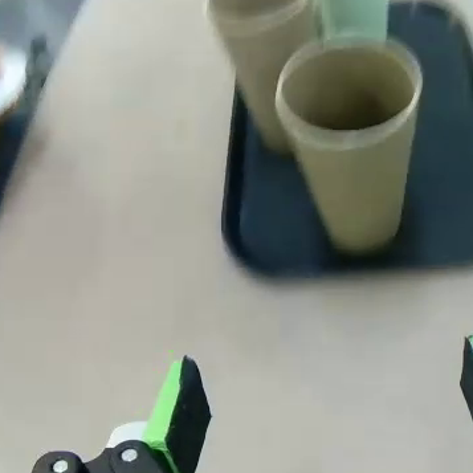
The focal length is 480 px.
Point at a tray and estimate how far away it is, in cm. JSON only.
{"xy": [461, 204], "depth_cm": 40.6}
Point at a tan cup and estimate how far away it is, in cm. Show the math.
Pixel: (349, 94)
Endpoints: (289, 134), (409, 153)
Size in pixels = √((409 - 289)² + (153 - 134)²) = 121 px
Actual size ≈ 7.6 cm
Distance from the camera = focal length × actual size / size in pixels = 480 × 7.6 / 121 = 30.1 cm
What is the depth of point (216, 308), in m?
0.40
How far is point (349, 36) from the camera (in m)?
0.45
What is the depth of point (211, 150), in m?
0.49
